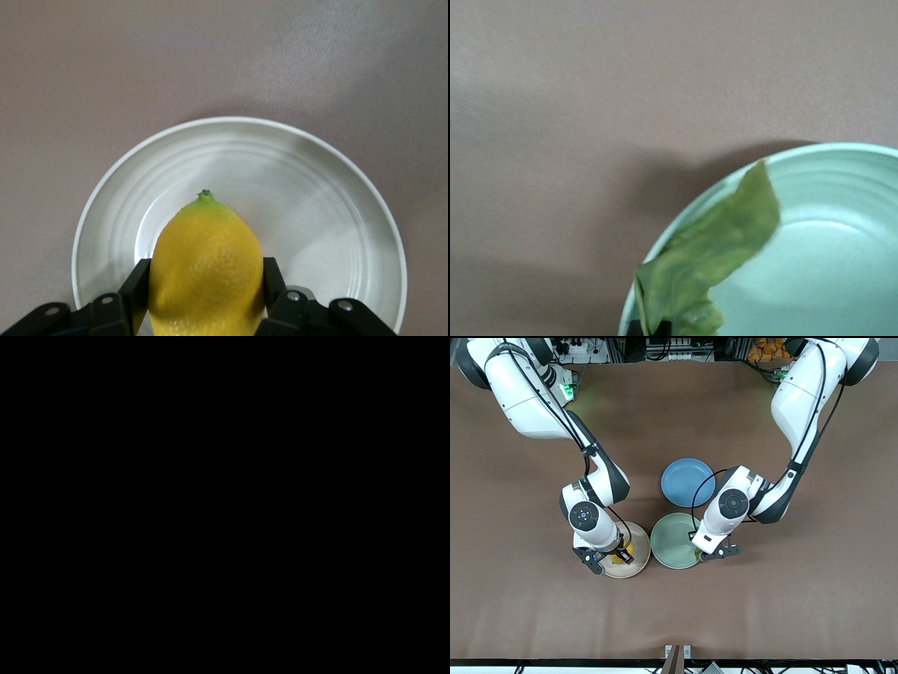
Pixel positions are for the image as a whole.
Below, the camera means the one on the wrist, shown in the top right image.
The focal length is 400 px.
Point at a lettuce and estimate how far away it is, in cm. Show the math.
Location: (708, 263)
Endpoints: (669, 321), (752, 166)
Size in the image = sqrt((752 - 669)**2 + (321 - 166)**2) = 176 px
Physical size ~ 7.1 cm
Depth = focal length * physical size / size in the image = 400 * 7.1 / 176 = 16.1 cm
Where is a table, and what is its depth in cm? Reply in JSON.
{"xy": [549, 108], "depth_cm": 17.5}
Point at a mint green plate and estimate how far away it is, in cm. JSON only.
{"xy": [878, 324], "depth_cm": 20.3}
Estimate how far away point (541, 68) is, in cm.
17.2
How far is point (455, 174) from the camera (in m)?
0.175
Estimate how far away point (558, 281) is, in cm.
18.7
